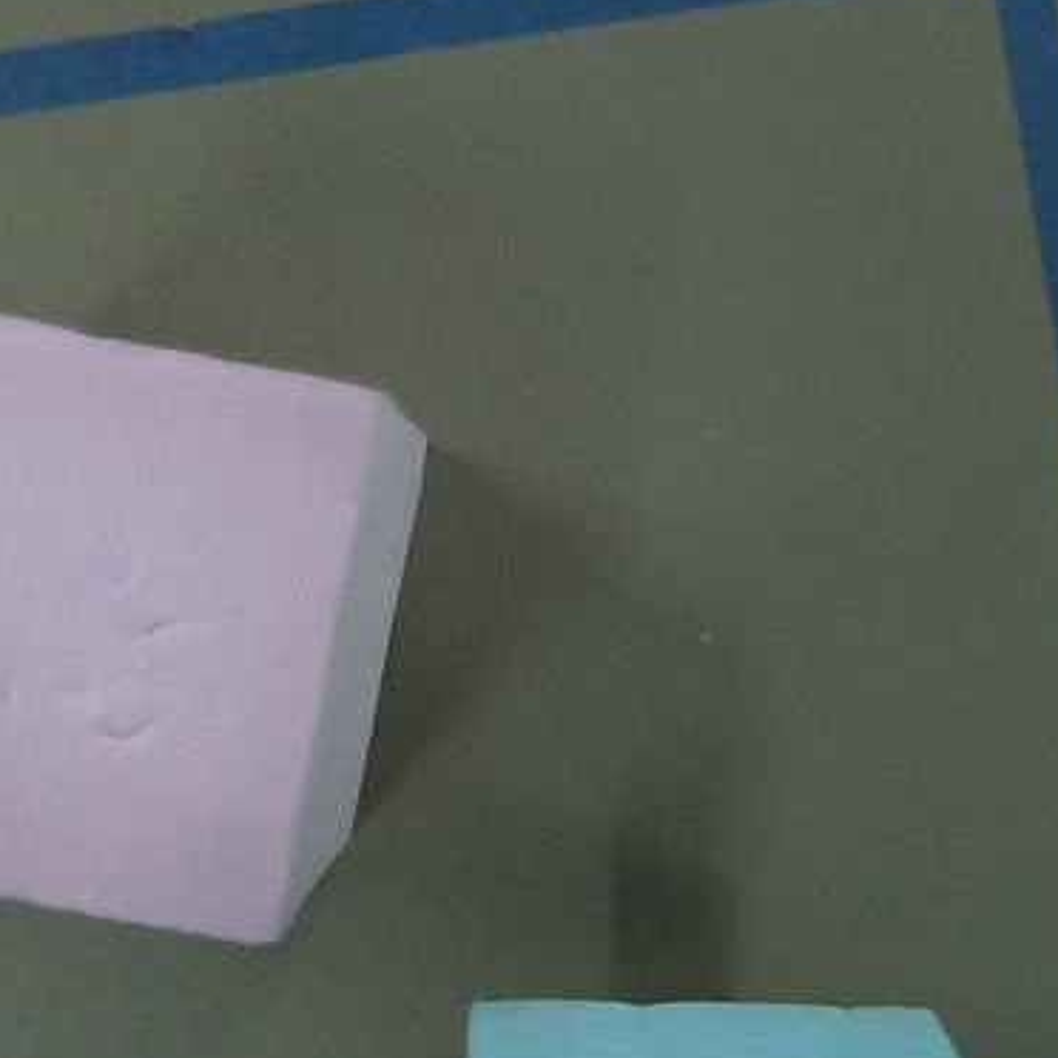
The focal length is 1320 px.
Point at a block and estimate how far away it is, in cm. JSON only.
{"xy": [98, 567], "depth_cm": 14.5}
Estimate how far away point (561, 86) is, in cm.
20.8
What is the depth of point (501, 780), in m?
0.206
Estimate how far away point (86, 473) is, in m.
0.145
